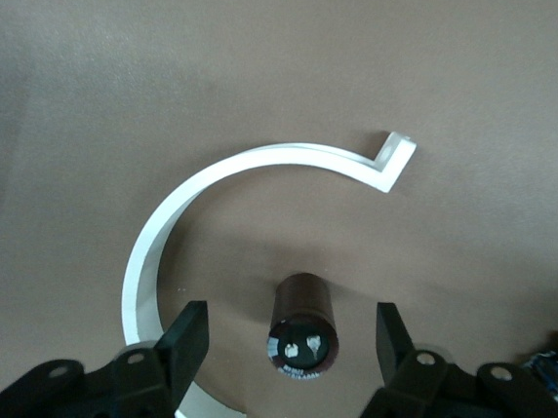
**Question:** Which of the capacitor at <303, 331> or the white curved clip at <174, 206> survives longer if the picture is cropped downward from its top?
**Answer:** the capacitor

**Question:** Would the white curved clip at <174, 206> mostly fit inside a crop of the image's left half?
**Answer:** yes

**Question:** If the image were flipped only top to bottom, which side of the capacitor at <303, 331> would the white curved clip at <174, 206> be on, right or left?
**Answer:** left

